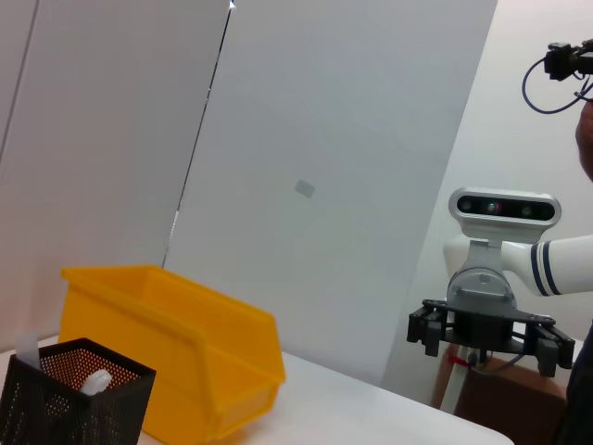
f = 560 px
Between the trash can @ (184, 352) and the pen holder @ (69, 393), the one that lies farther from the camera is the trash can.
The surface at (558, 308) appears at a camera distance of 261.5 centimeters.
The surface at (329, 57) appears at a camera distance of 90.9 centimeters.
The distance separating the trash can @ (184, 352) and the pen holder @ (69, 393) is roughly 16.6 centimeters.
